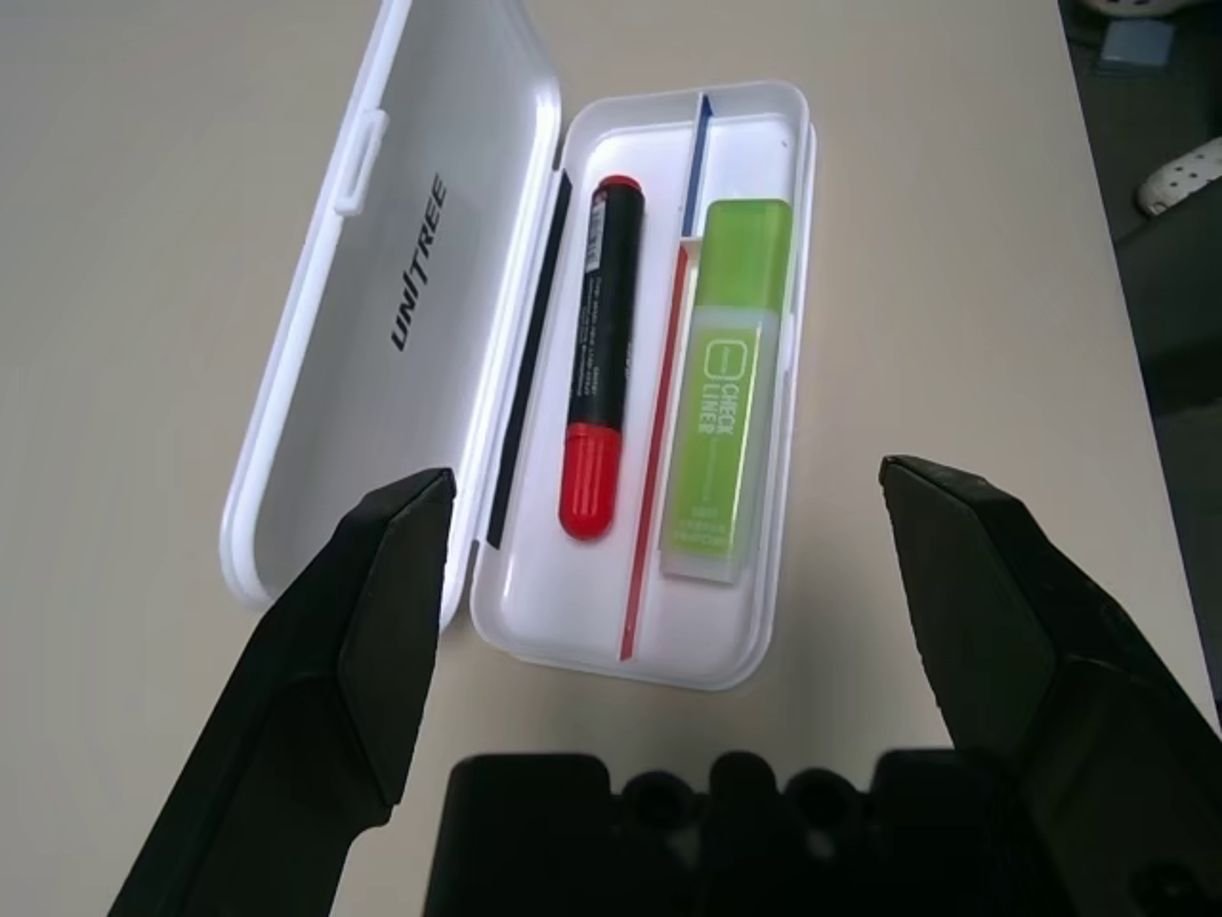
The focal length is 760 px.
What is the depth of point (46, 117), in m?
0.39
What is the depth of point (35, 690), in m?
0.27
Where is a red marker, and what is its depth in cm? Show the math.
Location: (596, 356)
Opposite edges: (576, 356), (629, 361)
Span in pixels = √((629 - 576)² + (361 - 356)²) = 53 px
Physical span ≈ 1.7 cm
Distance = focal length · physical span / span in pixels = 760 · 1.7 / 53 = 24.4 cm
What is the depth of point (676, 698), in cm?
20.8
